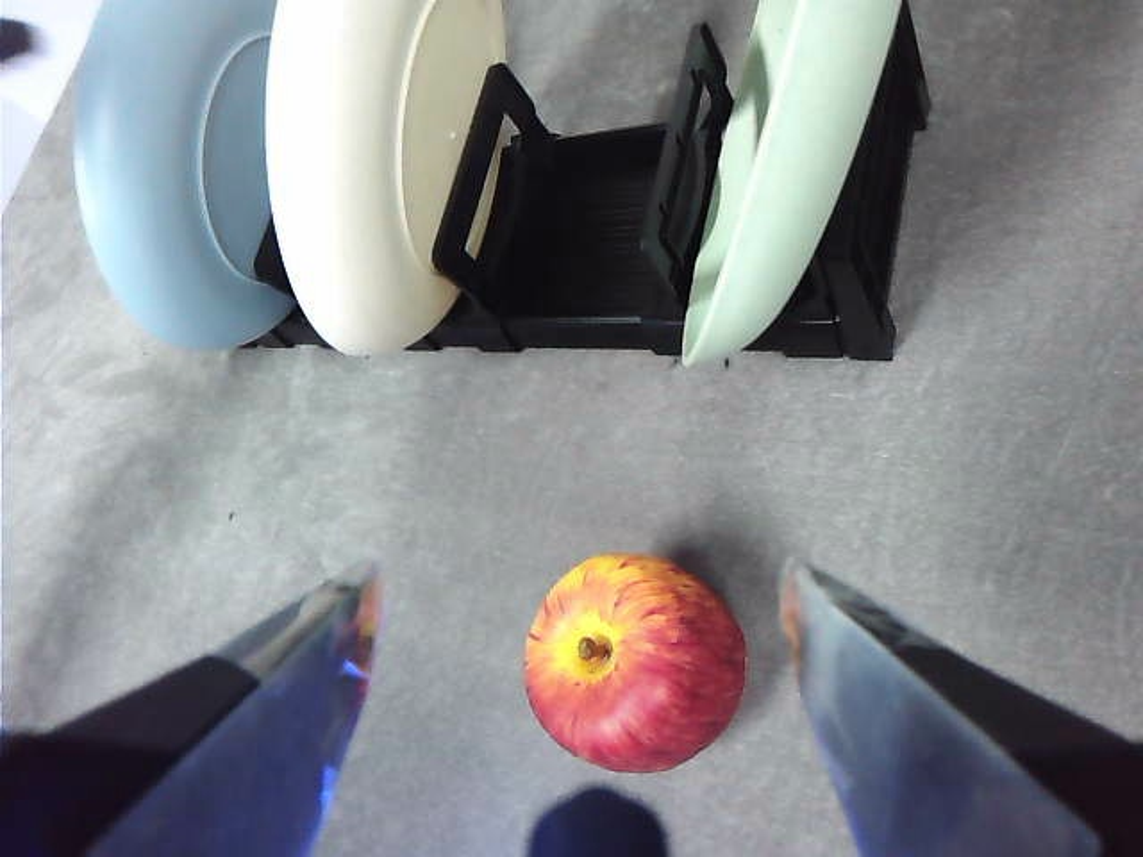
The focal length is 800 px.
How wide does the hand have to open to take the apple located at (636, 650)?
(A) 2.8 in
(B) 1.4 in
A

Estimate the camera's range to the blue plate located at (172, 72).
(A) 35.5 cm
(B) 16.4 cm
A

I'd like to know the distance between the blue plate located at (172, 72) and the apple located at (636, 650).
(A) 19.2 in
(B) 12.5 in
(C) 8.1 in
B

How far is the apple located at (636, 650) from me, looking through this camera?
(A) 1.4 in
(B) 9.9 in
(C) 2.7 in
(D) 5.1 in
B

